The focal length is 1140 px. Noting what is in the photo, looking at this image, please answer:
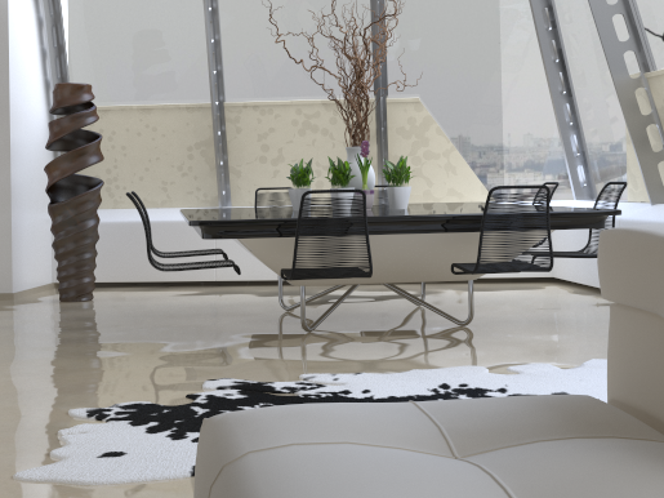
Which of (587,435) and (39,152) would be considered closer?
(587,435)

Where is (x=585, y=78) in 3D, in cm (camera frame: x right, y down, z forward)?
(224, -151, 1003)

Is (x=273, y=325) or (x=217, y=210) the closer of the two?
(x=273, y=325)

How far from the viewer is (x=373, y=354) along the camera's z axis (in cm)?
639

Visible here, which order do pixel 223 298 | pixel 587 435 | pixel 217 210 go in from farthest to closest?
1. pixel 223 298
2. pixel 217 210
3. pixel 587 435

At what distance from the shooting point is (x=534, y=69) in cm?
1046

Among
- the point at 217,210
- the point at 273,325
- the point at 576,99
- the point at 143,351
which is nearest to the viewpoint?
the point at 143,351

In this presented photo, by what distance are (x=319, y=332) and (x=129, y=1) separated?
4.67m

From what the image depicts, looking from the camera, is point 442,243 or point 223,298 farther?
point 223,298

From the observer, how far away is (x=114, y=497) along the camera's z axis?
3.59m

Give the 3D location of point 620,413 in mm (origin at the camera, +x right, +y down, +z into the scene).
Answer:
(584, 330, 2357)

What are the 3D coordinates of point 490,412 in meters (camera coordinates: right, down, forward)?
(0.32, 0.33, 2.35)

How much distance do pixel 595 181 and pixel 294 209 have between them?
384 centimetres

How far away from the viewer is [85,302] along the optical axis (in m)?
9.49

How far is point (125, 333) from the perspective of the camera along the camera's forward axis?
7471 mm

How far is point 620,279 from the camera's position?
248 centimetres

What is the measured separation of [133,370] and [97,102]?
5503 millimetres

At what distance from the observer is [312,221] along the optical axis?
632 cm

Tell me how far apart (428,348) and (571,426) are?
431cm

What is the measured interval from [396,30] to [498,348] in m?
4.74

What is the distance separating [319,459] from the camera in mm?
1974

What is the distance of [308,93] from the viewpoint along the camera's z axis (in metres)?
10.7

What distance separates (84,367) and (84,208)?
3.52 metres
